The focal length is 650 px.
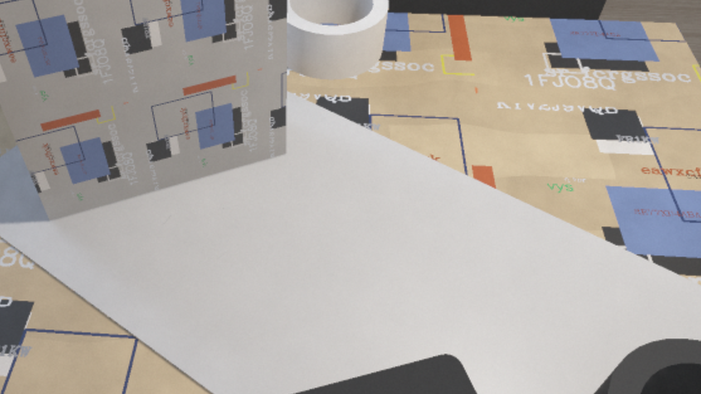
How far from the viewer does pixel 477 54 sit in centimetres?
63.7

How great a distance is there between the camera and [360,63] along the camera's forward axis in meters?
0.596

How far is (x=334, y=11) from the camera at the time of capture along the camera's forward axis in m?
0.647

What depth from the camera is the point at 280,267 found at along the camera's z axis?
0.452m

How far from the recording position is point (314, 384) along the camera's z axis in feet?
1.302

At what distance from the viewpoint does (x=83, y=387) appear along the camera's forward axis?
382 mm

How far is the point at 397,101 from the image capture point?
0.584m

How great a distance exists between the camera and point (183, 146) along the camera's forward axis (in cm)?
47.0
